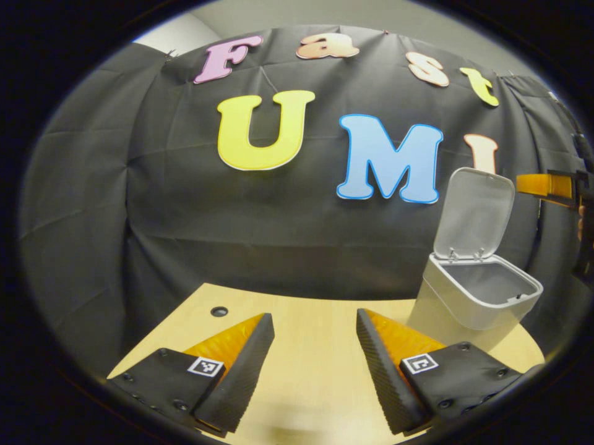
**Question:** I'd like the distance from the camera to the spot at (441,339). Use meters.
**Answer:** ~0.215 meters

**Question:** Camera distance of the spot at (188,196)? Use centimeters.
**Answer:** ~65.4 centimeters

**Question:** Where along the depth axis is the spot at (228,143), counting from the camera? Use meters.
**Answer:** ~0.604 meters

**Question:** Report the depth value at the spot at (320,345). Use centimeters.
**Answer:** ~42.4 centimeters

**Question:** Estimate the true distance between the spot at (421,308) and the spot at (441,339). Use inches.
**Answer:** ~4.6 inches

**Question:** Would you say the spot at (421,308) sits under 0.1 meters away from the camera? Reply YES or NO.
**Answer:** NO

